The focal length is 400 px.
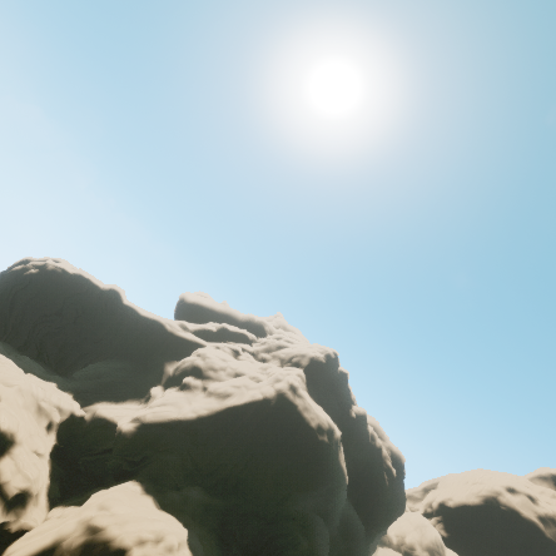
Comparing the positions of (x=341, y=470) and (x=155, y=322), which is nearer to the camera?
(x=341, y=470)

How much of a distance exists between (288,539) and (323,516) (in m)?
8.25

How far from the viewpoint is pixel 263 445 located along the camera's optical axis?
1515 inches

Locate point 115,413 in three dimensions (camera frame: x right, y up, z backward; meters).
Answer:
(-14.32, -12.24, -36.09)

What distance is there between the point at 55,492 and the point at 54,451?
12.0 ft

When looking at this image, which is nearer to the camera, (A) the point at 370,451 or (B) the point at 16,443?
(B) the point at 16,443

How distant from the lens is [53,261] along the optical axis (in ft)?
180

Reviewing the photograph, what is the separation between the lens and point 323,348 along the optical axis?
5822 centimetres

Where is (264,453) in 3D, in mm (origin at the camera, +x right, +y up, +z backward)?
(-1193, -16874, -37812)

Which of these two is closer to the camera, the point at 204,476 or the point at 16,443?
the point at 16,443

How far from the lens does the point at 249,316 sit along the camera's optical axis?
6832 cm

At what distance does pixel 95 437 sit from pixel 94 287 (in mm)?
22579

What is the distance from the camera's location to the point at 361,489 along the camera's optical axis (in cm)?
5603

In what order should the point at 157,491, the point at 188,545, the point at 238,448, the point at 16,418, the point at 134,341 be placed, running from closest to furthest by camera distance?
the point at 16,418 → the point at 188,545 → the point at 157,491 → the point at 238,448 → the point at 134,341

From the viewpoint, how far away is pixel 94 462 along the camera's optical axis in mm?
32456

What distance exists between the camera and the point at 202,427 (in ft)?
123

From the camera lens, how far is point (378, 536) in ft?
194

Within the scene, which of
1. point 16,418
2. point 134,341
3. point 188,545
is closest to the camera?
point 16,418

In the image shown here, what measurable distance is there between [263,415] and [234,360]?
11.7 m

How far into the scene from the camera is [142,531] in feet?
83.0

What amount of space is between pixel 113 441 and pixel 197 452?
23.7 feet

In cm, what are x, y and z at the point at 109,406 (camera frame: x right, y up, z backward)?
(-1530, -1190, -3714)

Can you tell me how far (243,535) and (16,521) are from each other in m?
17.5
